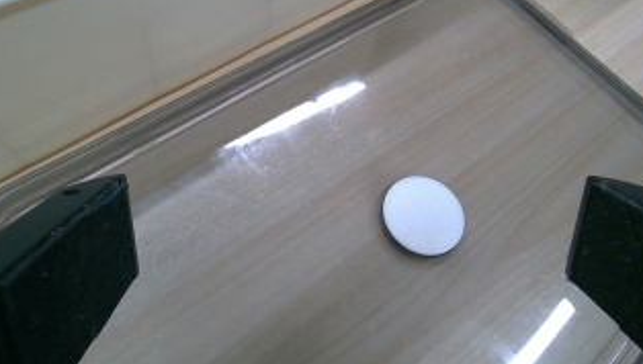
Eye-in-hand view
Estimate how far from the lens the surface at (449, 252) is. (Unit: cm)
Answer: Approx. 18.5 cm
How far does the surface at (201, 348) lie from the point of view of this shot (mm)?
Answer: Approx. 154 mm
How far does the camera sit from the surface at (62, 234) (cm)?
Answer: Approx. 6.7 cm
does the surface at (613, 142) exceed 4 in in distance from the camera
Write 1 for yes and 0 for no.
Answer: 1
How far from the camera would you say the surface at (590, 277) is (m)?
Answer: Approx. 0.086 m
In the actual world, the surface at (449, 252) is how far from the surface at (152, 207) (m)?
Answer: Approx. 0.122 m
